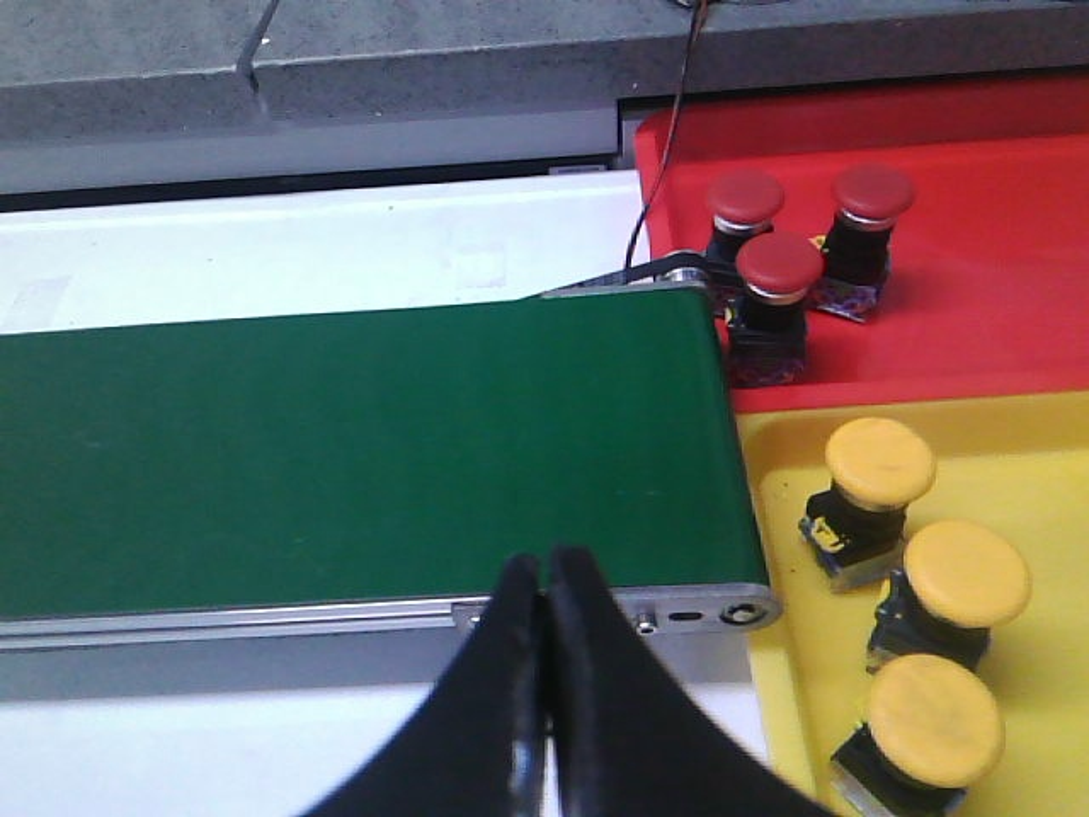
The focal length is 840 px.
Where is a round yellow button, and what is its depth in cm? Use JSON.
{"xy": [970, 577], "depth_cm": 27.4}
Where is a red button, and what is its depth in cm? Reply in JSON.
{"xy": [872, 191], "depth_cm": 40.3}
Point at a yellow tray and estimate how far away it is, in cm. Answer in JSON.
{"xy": [1011, 451], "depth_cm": 39.0}
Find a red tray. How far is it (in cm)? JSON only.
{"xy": [980, 315], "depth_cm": 44.8}
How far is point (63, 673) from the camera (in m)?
0.364
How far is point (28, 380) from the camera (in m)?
0.382
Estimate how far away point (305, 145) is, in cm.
55.7
